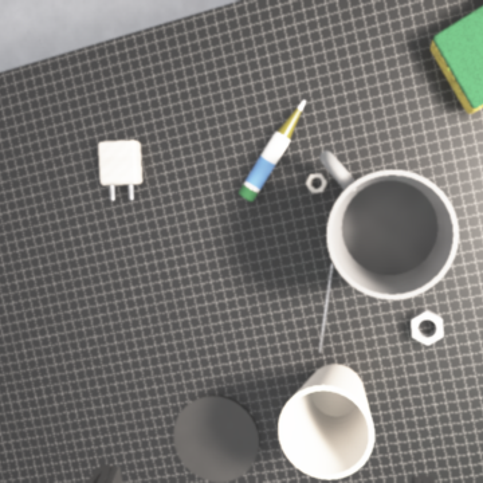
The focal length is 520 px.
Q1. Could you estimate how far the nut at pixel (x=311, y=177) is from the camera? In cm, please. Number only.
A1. 46.7

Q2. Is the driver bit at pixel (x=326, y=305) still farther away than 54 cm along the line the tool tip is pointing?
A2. no

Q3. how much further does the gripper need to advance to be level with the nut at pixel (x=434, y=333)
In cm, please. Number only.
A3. 29.0

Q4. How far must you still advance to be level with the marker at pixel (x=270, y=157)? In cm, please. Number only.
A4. 35.4

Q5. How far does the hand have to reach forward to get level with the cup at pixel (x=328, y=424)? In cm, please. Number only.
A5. 26.0

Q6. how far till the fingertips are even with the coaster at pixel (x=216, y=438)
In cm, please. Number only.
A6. 27.8

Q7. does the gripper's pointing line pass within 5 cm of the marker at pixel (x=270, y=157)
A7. yes

